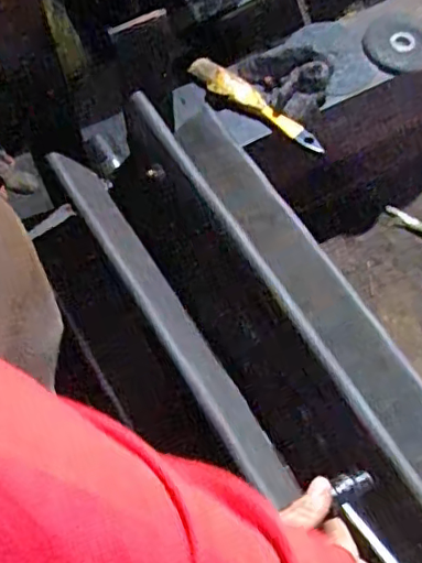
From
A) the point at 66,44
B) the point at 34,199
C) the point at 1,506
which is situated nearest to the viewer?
the point at 1,506

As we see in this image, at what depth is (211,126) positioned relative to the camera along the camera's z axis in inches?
22.37

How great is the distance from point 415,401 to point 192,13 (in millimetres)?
718

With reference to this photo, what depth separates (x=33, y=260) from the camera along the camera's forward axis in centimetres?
36.3

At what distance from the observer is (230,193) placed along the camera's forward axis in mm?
558

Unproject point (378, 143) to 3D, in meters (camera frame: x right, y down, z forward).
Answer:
(0.233, -0.189, 0.902)

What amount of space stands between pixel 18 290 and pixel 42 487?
17.0 cm

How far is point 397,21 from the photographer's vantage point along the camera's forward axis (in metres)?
0.75

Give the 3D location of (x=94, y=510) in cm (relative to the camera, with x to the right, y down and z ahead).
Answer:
(-4.3, 8.4, 22.0)

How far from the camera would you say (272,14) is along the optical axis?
38.72 inches

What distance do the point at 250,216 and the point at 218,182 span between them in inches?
1.74

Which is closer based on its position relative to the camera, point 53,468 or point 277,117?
point 53,468

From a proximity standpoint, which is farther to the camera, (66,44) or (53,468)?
(66,44)

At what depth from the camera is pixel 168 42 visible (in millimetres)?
984

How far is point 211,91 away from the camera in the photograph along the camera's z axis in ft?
2.28

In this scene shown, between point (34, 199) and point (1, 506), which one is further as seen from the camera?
point (34, 199)

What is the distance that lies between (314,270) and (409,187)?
1.440 ft

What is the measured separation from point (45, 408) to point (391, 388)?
12.08 inches

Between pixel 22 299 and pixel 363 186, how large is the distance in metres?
0.63

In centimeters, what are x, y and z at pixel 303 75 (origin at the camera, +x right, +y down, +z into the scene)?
(9.4, -20.8, 66.5)

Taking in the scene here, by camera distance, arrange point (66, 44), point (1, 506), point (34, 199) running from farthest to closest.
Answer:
1. point (66, 44)
2. point (34, 199)
3. point (1, 506)

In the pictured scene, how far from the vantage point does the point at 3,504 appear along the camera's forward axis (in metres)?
0.21

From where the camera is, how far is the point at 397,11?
754 mm
